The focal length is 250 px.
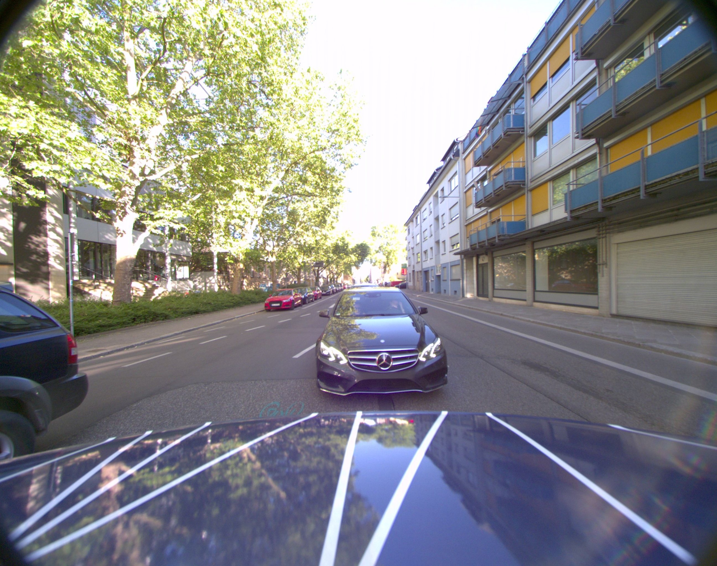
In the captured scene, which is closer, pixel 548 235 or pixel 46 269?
pixel 548 235

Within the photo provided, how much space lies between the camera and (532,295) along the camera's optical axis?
42.3 feet

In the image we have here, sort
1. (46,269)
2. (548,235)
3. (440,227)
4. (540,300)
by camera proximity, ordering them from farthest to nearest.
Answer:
(440,227) → (46,269) → (540,300) → (548,235)

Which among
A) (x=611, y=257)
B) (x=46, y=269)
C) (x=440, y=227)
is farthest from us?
(x=440, y=227)

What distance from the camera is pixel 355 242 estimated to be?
5447 centimetres

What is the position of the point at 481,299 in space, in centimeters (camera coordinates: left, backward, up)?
(-894, -1848, -98)

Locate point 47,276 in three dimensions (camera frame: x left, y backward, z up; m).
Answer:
(16.59, -13.35, 0.52)

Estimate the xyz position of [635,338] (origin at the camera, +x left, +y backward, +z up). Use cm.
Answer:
(-725, -662, -138)

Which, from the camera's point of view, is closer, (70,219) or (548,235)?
(548,235)

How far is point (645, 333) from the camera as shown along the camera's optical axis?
23.2 feet

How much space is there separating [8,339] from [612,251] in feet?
44.7

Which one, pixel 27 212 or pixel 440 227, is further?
pixel 440 227

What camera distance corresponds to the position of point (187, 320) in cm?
1243

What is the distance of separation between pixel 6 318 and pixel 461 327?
9.96 metres

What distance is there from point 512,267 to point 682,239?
10.00 metres

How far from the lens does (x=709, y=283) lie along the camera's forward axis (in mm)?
6355

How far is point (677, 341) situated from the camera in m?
6.13

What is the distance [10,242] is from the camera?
1198cm

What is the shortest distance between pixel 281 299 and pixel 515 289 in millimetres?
15392

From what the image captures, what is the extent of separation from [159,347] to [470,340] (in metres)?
9.35

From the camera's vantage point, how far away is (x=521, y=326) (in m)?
9.41

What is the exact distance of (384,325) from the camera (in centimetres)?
436

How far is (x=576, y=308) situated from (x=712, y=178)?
618 centimetres
